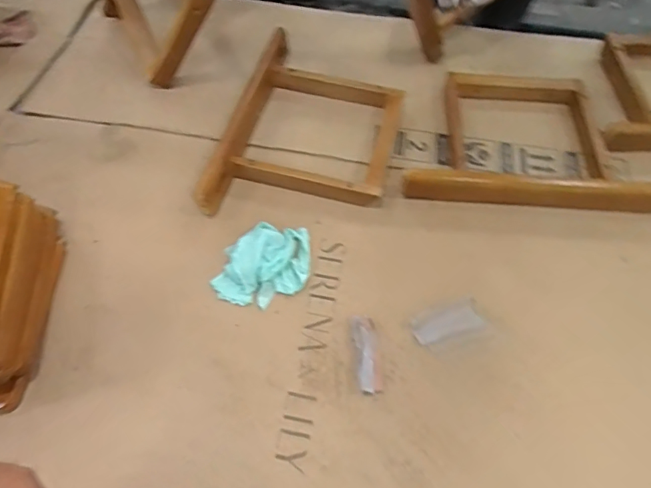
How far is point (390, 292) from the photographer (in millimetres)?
820

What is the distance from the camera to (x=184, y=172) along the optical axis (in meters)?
0.92

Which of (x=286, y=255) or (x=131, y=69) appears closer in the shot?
(x=286, y=255)

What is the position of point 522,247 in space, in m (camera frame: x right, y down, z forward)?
(0.360, 0.005, 0.885)

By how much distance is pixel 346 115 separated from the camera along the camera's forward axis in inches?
41.22

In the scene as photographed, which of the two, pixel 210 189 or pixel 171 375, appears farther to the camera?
pixel 210 189

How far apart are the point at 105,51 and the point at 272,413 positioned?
0.95 meters

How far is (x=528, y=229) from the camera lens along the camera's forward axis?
899 millimetres

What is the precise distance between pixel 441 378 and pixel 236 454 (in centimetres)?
32.9

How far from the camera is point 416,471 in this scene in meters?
0.68

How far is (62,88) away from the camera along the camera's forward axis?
1.08 meters

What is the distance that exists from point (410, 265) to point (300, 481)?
1.280ft

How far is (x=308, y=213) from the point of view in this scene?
0.87 metres

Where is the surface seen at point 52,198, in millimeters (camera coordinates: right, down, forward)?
(-535, -89, 907)

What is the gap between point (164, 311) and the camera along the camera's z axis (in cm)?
80.2

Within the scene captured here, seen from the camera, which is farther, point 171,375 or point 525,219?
point 525,219

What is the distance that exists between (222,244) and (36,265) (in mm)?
296

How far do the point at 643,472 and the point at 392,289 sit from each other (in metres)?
0.45

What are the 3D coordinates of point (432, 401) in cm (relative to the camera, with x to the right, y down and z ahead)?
(16.1, 23.8, 73.4)

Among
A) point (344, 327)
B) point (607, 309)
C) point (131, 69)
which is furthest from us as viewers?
point (131, 69)

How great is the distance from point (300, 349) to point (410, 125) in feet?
1.73

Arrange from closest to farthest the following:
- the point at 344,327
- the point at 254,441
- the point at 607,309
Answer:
the point at 254,441 < the point at 344,327 < the point at 607,309

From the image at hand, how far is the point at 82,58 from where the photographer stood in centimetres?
112.1
